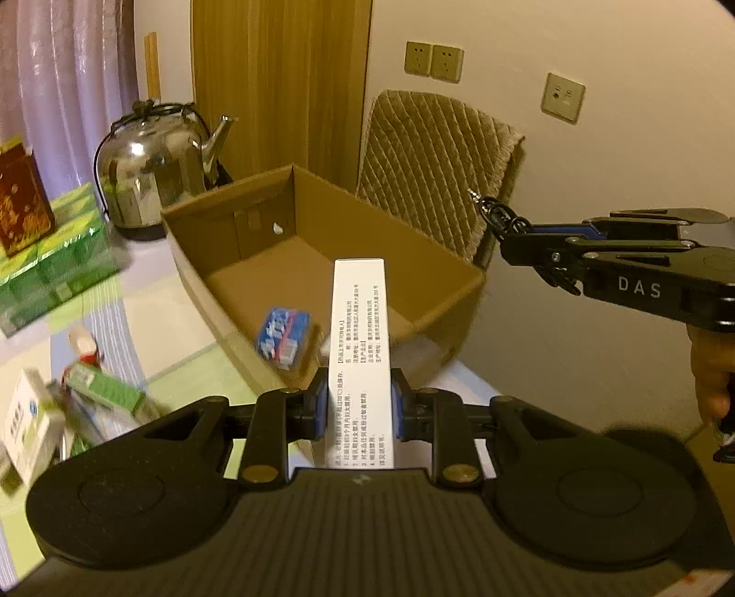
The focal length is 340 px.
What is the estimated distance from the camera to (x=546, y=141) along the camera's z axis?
0.602 meters

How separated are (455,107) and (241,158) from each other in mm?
512

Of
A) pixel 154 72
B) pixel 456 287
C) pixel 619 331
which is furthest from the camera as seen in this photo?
pixel 154 72

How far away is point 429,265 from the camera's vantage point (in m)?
0.363

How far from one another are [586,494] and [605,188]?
2.383ft

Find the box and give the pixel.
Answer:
(460, 276)

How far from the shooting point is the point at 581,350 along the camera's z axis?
743 mm

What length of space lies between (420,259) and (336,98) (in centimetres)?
69.3

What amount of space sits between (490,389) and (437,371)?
0.068 m

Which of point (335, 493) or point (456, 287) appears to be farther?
point (456, 287)

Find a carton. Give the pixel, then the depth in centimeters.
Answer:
[361,340], 14.9 centimeters

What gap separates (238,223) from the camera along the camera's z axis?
466 mm

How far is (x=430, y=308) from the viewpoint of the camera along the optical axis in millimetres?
393

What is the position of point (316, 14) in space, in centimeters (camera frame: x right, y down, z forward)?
(-11.2, -67.9, 62.9)

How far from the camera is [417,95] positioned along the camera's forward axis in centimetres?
72.9

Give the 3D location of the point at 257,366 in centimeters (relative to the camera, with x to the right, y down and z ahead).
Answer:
(-7.9, 5.5, 24.6)

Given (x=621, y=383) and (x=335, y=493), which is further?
(x=621, y=383)

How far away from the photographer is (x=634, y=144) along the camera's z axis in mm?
461

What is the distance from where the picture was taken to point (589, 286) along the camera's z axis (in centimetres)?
12.6
